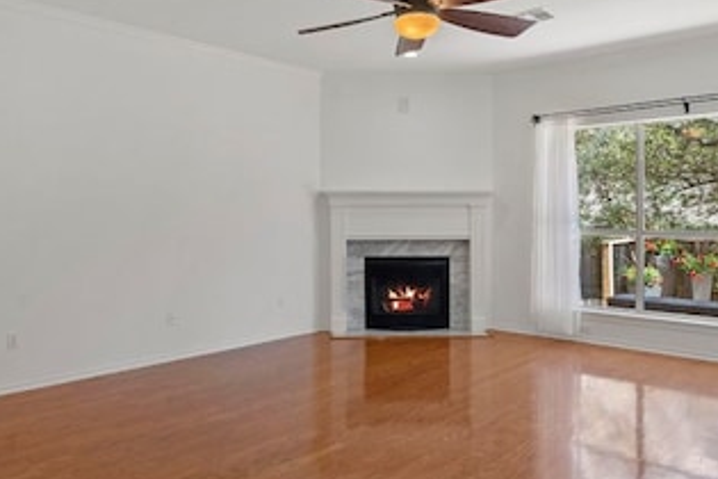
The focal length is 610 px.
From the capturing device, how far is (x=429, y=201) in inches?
253

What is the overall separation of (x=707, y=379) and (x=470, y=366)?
1.80 metres

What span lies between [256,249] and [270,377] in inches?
62.5

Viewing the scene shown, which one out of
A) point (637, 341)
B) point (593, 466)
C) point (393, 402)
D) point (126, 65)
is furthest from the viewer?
point (637, 341)

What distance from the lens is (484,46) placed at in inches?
216

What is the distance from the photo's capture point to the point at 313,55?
5.78 meters

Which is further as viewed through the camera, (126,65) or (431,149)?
(431,149)

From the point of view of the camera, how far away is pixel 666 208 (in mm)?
5848

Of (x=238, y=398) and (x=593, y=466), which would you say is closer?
(x=593, y=466)

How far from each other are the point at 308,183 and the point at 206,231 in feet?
4.47

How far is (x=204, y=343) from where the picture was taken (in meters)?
5.59

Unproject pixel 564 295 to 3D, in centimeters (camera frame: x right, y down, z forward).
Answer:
(204, 54, 612)

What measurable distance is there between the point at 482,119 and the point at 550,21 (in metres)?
2.00

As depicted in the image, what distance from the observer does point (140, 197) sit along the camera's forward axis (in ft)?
16.8

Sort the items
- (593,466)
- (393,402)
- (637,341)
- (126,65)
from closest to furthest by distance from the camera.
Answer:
(593,466) → (393,402) → (126,65) → (637,341)

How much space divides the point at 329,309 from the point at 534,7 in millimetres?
3582

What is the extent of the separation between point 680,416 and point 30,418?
4131 millimetres

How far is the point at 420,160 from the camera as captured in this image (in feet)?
21.9

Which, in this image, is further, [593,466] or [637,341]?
[637,341]

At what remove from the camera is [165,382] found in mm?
4707

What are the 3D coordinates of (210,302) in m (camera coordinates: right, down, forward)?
(-1.38, 0.57, 5.64)

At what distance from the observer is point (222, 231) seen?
5718 mm

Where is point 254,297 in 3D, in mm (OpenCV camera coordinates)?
(-1040, 560, 6007)
